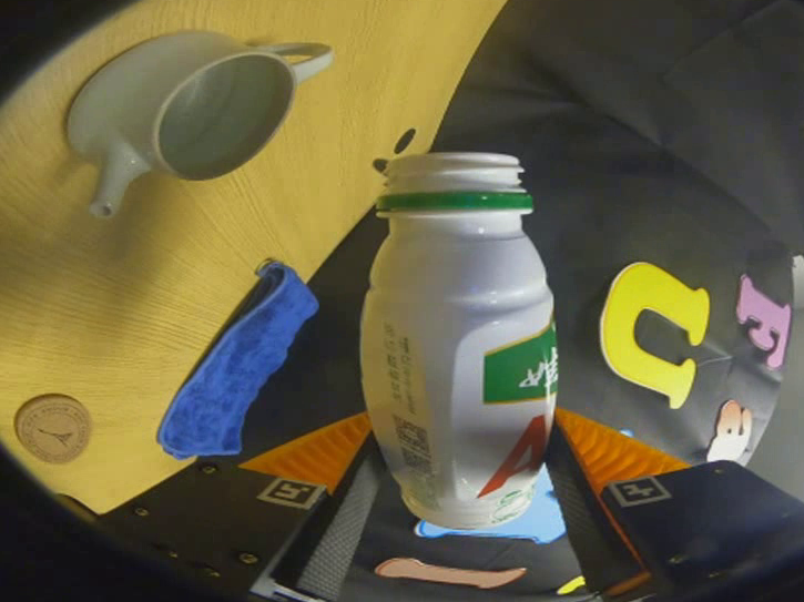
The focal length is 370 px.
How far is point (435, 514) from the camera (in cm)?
11.5
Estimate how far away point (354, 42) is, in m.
0.203
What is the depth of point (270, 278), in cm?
28.3
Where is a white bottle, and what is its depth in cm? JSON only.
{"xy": [458, 305], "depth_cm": 8.2}
